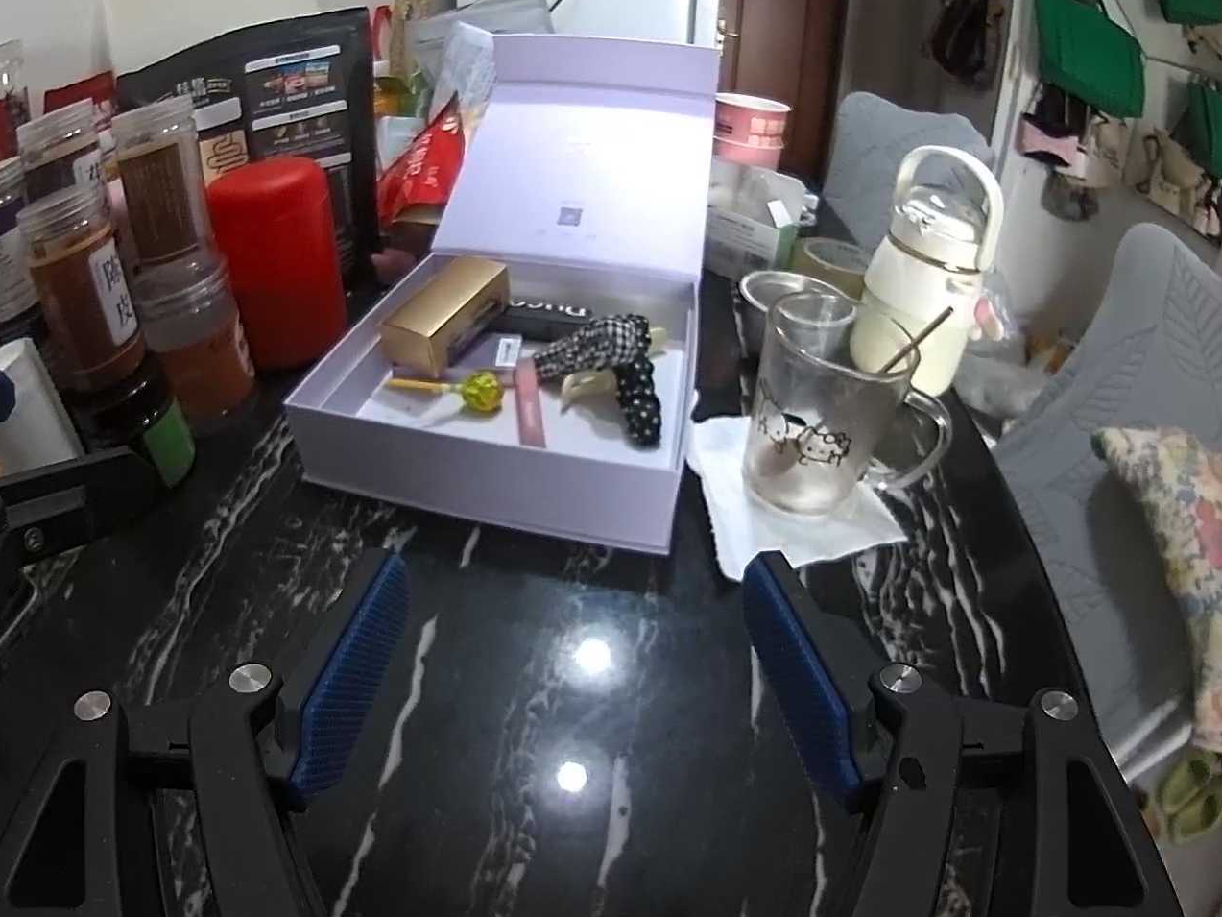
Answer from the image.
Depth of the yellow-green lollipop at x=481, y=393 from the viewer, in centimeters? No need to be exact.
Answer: Around 38 centimeters.
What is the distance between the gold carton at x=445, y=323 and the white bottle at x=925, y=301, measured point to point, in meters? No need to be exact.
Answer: Around 0.34 meters.
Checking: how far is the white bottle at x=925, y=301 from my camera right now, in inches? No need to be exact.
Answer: Around 15 inches.
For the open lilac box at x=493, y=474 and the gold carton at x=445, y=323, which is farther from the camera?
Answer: The gold carton.
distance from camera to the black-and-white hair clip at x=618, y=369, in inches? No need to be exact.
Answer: Around 15 inches.
